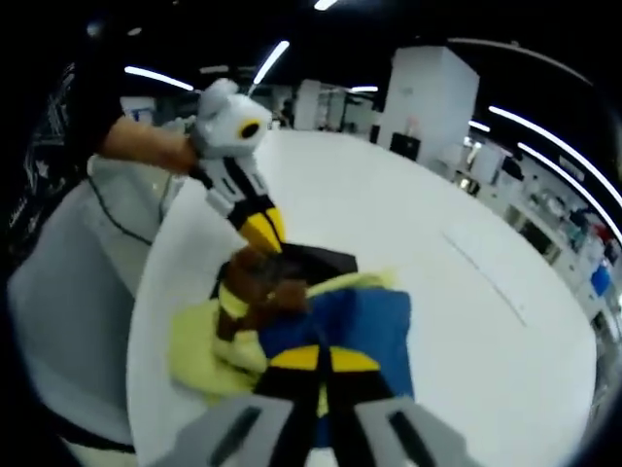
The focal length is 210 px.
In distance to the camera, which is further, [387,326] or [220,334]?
[387,326]

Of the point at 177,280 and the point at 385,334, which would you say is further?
the point at 177,280

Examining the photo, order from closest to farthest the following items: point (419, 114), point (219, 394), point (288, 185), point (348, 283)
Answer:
point (219, 394) < point (348, 283) < point (288, 185) < point (419, 114)

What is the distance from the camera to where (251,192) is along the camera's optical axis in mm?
220

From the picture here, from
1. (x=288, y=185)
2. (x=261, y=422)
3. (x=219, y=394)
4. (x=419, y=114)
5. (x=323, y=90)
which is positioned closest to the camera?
(x=261, y=422)

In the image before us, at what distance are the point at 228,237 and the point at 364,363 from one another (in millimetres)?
272

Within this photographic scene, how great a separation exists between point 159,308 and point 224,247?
131 millimetres

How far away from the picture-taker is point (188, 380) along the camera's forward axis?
4.51 inches

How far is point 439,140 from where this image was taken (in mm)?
2170

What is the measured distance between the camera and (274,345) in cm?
12.7

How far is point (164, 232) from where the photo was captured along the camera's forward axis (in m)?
0.283

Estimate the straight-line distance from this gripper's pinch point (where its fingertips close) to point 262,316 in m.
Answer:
0.054

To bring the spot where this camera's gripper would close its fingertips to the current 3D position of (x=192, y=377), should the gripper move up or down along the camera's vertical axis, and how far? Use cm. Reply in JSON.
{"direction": "down", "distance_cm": 4.4}

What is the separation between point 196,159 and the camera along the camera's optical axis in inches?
7.39

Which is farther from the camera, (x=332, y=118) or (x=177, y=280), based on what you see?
(x=332, y=118)

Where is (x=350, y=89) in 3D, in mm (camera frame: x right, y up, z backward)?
(917, 4812, -4531)

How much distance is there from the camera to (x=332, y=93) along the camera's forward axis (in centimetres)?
466.9

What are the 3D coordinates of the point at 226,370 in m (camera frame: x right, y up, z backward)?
(-0.073, -0.093, -0.130)

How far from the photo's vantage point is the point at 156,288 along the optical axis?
0.196m

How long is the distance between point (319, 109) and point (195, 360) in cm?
651.0

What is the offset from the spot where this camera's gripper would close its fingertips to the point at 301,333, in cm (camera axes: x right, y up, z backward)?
(-2.3, -0.1, -0.7)

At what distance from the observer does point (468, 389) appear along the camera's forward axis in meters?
0.143

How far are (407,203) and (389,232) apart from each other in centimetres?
20.2

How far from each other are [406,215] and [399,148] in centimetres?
243.9

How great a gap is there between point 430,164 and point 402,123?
28.87 inches

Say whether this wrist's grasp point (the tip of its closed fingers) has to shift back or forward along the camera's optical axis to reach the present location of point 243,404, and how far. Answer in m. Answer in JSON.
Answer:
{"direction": "back", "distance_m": 0.076}

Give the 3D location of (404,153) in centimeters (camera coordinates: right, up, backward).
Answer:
(112.4, 130.5, -228.4)
